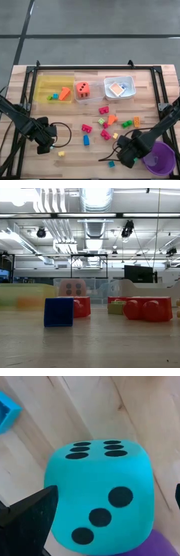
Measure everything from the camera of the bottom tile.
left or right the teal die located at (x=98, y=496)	Left
